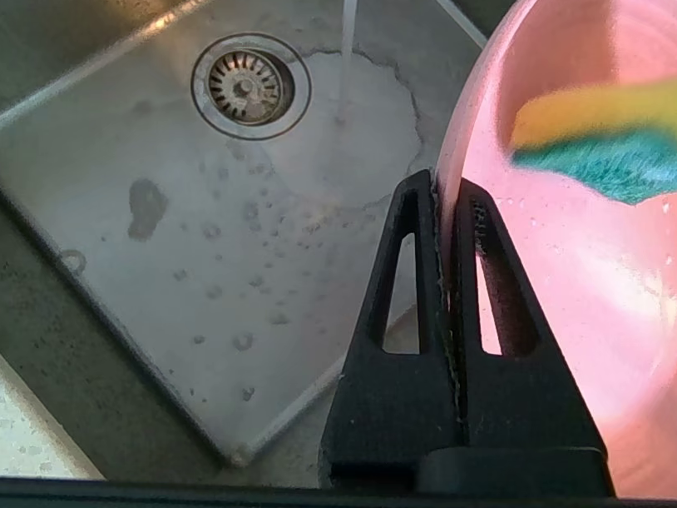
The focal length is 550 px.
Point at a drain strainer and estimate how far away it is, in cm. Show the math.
Location: (250, 86)
Endpoints: (191, 86), (309, 86)
Span in the image = 309 - 191 = 118 px
Actual span ≈ 11.6 cm
Depth = focal length × actual span / span in the image = 550 × 11.6 / 118 = 54.1 cm
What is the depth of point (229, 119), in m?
0.539
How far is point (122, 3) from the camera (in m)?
0.498
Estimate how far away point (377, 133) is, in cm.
56.3
